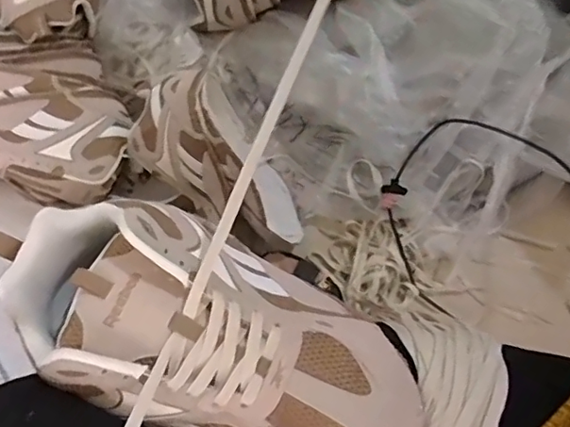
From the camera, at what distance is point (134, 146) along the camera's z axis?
26.59 inches

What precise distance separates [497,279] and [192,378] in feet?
1.899

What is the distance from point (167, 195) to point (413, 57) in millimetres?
386

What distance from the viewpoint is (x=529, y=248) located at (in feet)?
2.595

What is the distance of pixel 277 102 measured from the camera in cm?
35.1

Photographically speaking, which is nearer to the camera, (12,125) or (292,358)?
(292,358)

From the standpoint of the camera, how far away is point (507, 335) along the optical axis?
74.2cm

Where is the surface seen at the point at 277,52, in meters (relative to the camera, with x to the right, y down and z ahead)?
(-0.011, -0.227, 0.772)

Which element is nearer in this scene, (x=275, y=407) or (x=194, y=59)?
(x=275, y=407)

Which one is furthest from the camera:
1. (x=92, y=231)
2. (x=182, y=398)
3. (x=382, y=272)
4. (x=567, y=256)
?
(x=567, y=256)

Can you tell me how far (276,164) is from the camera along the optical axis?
79.2cm

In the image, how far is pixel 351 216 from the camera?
0.768 metres

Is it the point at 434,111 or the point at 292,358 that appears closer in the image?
the point at 292,358

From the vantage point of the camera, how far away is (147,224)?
33.4 centimetres

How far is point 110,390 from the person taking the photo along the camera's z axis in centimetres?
31.4

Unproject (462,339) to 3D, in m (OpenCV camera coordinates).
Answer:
(0.124, 0.089, 0.379)

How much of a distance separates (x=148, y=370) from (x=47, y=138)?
417 millimetres

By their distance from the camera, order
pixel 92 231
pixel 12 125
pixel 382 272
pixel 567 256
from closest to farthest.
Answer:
pixel 92 231, pixel 12 125, pixel 382 272, pixel 567 256

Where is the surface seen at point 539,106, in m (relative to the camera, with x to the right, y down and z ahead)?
(0.335, -0.140, 0.736)

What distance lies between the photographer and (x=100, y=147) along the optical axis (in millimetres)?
646

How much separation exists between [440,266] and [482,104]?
226mm

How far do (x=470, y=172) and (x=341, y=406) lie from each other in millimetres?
498

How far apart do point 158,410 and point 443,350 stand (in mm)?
192
